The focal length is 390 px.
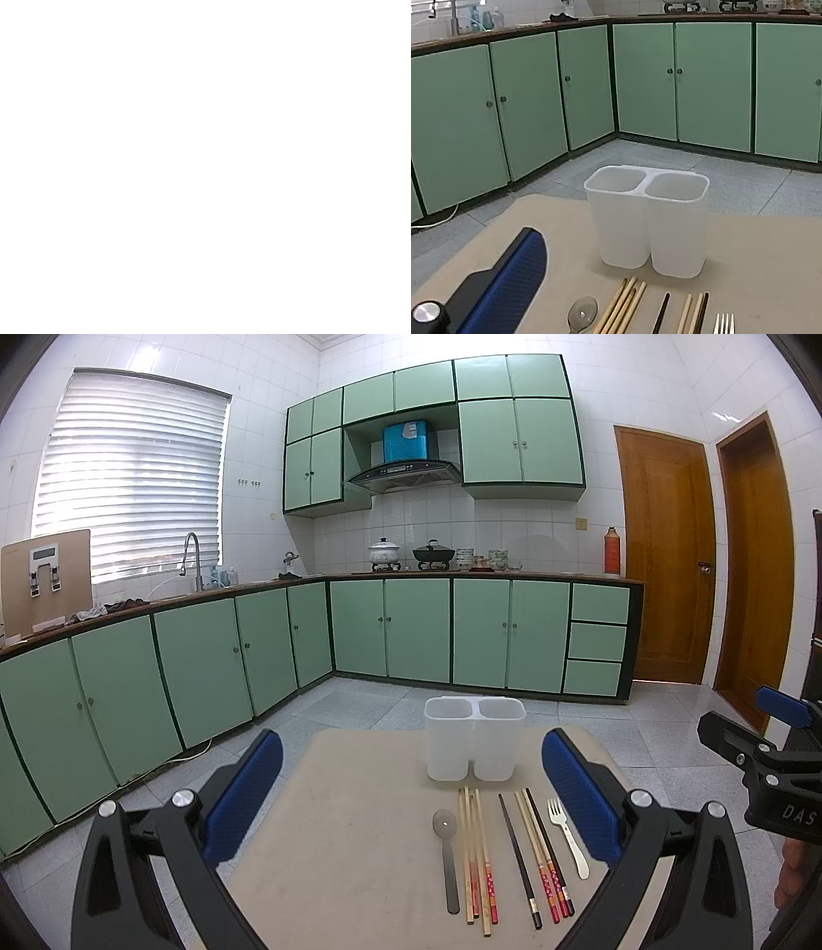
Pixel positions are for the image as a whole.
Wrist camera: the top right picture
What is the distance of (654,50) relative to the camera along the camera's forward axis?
6.851ft

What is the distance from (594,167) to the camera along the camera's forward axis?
2.113 meters

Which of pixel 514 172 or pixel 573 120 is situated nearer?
pixel 514 172

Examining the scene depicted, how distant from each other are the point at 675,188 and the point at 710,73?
156.7 cm

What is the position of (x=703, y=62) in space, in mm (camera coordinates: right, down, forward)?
(439, -538, 1913)

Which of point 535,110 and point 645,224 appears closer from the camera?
point 645,224

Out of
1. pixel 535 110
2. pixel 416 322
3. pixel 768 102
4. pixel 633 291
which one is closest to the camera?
pixel 416 322

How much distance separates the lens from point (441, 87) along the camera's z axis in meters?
1.522

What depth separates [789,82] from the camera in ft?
5.399

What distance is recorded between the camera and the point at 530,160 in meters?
1.957

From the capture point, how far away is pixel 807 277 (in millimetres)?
427

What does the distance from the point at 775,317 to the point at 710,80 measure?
1694 mm

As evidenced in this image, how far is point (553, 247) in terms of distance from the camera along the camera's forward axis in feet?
1.874

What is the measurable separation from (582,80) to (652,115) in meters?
0.462

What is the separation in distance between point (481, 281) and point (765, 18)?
182.1cm

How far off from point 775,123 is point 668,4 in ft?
3.196

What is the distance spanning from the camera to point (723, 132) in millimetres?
1989

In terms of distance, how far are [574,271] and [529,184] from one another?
150.8cm

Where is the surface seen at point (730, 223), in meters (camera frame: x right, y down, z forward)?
(0.172, 0.089, 0.574)

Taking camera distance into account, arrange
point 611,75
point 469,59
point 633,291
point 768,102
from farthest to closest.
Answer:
point 611,75 > point 768,102 > point 469,59 > point 633,291

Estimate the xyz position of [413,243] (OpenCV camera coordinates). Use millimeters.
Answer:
(-883, 345, 1485)

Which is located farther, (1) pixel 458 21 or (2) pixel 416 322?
(1) pixel 458 21

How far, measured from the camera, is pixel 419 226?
1582 mm
